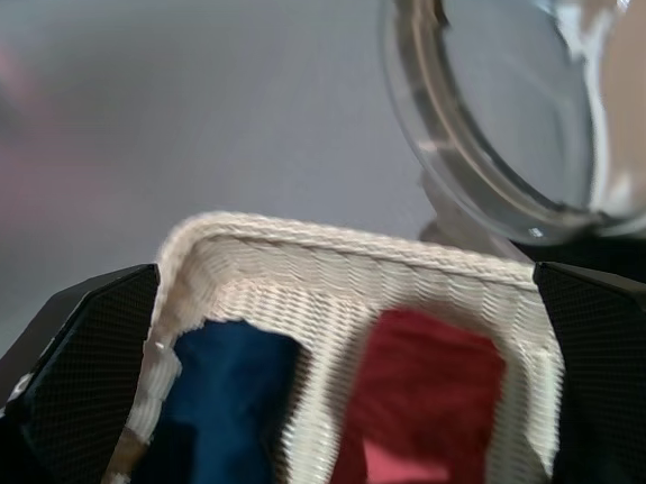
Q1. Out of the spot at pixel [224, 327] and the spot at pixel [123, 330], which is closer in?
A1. The spot at pixel [123, 330]

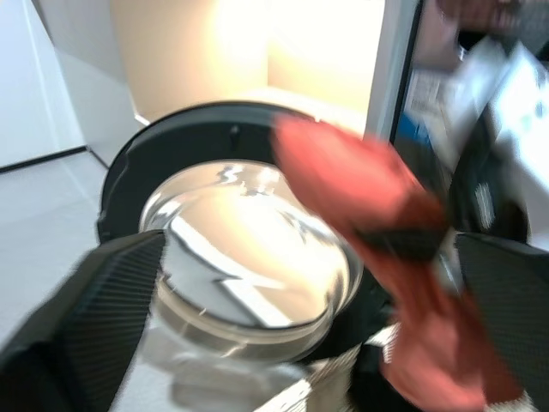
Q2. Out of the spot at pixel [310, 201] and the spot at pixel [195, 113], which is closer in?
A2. The spot at pixel [310, 201]

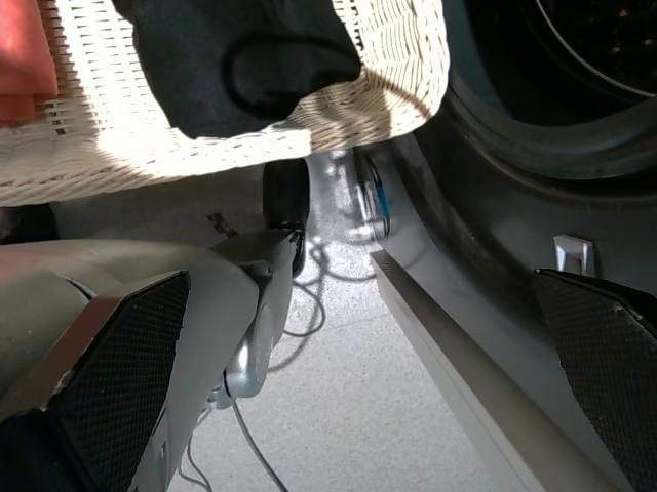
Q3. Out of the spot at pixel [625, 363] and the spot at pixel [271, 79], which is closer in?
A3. The spot at pixel [625, 363]

